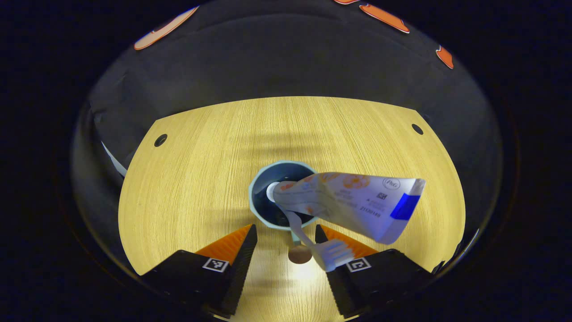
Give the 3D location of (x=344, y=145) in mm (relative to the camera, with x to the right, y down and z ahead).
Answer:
(143, -51, 319)

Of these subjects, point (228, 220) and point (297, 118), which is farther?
point (297, 118)

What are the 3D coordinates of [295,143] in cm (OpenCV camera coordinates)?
(2.4, -5.5, 32.6)

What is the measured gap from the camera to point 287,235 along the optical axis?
0.217 m

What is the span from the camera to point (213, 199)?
0.839 ft

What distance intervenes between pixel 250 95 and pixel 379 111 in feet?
1.467

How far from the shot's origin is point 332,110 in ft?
1.270

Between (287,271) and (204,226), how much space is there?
0.603 ft

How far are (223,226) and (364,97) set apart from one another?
59.2 centimetres

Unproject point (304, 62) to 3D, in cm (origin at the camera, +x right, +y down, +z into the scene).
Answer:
(5.0, -30.0, 28.2)

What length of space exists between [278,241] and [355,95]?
52.1 cm

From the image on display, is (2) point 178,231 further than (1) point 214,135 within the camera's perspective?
No

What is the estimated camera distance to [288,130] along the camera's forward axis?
34.7cm

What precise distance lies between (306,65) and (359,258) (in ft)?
1.419

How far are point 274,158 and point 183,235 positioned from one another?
284mm

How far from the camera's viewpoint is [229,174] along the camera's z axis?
28.6 cm

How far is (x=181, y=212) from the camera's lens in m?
0.236

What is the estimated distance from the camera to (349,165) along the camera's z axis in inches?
11.39

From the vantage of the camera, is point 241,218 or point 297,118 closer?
point 241,218

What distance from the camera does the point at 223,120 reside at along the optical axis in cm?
37.6

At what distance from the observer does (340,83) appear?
13.74 inches
